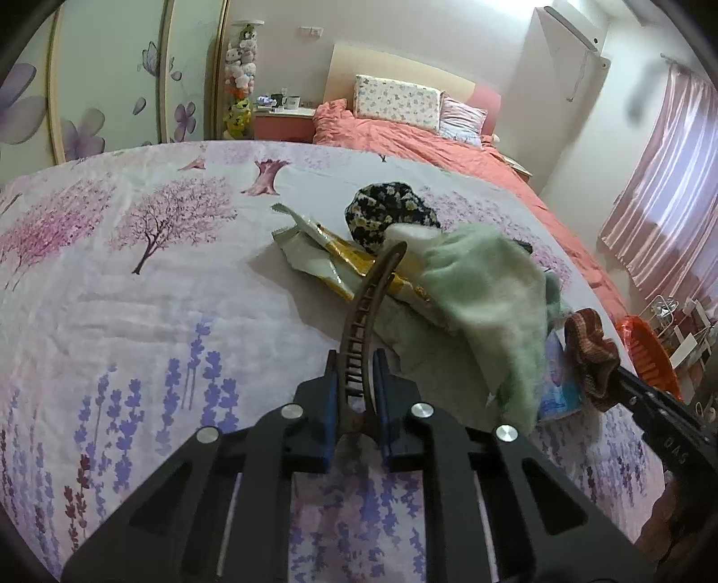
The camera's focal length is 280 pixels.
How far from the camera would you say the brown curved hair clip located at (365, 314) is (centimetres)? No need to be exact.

I'd say 12cm.

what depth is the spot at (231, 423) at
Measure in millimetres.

111mm.

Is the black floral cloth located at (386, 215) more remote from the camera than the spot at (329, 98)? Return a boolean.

false

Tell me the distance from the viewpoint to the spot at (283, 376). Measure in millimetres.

Looks like 135mm.

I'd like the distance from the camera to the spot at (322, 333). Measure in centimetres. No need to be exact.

I'd estimate 16cm.

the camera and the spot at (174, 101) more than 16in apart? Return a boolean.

true

